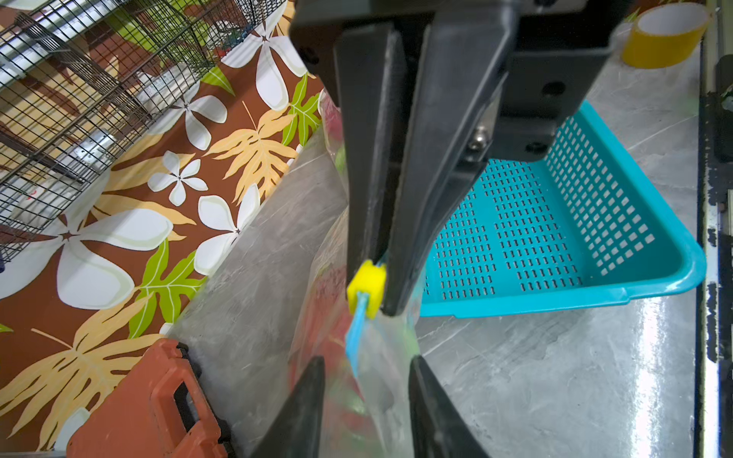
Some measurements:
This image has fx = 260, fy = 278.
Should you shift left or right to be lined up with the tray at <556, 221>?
Right
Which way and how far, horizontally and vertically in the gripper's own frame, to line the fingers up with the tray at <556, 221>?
Right by 0.271 m, down by 0.070 m
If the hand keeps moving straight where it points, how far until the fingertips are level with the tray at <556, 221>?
0.265 m
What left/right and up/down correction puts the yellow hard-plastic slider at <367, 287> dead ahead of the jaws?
Right by 0.000 m, up by 0.039 m
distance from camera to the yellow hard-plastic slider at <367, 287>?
0.075 m
